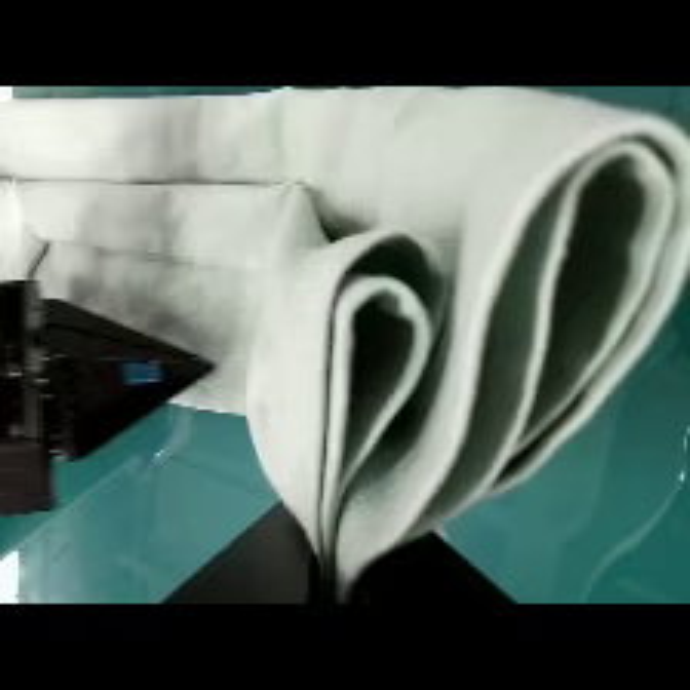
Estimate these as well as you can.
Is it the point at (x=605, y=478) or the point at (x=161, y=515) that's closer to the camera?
The closer one is the point at (x=605, y=478).
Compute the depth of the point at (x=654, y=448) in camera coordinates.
Maybe 12.5 inches.
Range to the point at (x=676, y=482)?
Looks like 12.5 inches.
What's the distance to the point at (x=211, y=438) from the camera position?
About 16.9 inches from the camera.
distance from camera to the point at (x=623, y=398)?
Around 12.5 inches.
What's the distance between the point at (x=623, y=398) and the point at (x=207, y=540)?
Looks like 10.3 inches.
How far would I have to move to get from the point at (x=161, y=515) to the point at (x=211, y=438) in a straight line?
Approximately 2.9 inches.
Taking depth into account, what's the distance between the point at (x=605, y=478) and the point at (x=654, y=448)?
1.0 inches or so.
